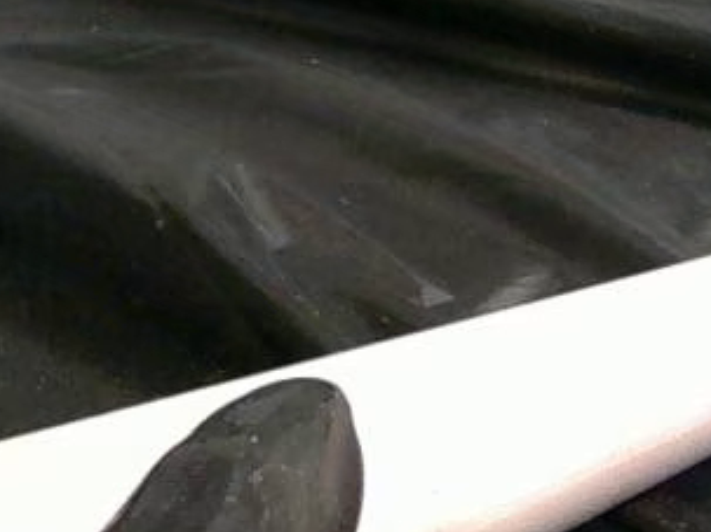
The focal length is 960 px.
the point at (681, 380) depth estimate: 0.147 m
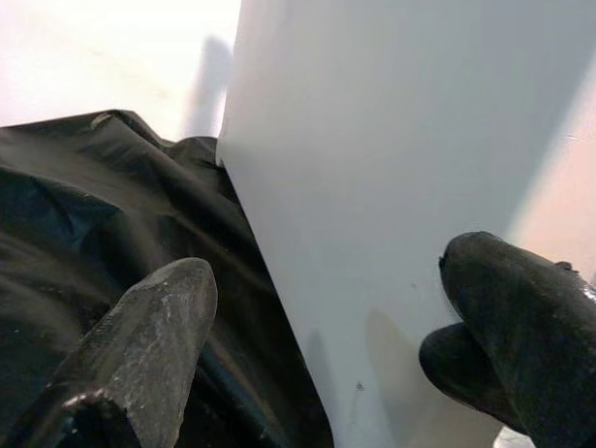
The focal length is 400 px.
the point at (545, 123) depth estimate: 0.096 m
